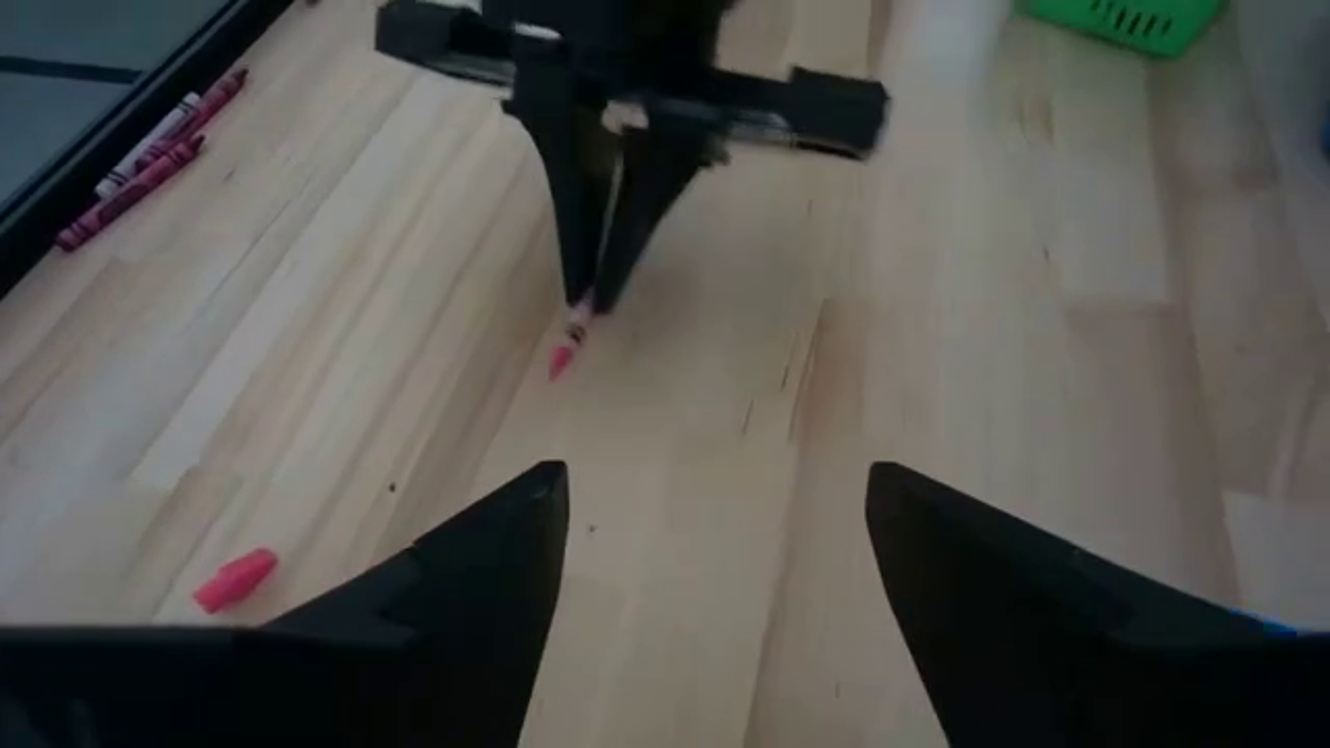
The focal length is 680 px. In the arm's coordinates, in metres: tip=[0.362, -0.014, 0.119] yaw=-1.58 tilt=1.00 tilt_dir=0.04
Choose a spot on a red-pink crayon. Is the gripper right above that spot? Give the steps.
Red-pink crayon: pixel (98, 217)
Where the gripper would land: (732, 679)
Gap right in the picture ≈ -0.313 m
Gap up in the picture ≈ 0.220 m
Picture right, in the arm's axes = (cos(yaw), sin(yaw)) = (cos(-1.58), sin(-1.58)) = (-0.009, -1.000)
Picture up, in the arm's axes = (-sin(yaw), cos(yaw)) = (1.000, -0.009)
Move = gap right × picture right + gap up × picture up = -0.313 × (-0.009, -1.000) + 0.220 × (1.000, -0.009) = (0.223, 0.311) m
New position = tip + move = (0.362, -0.014) + (0.223, 0.311) = (0.585, 0.297) m
Distance to move = √(0.223² + 0.311²) = 0.383 m
Lined up (within 0.02 m)? 0.383 ≥ 0.02, so no
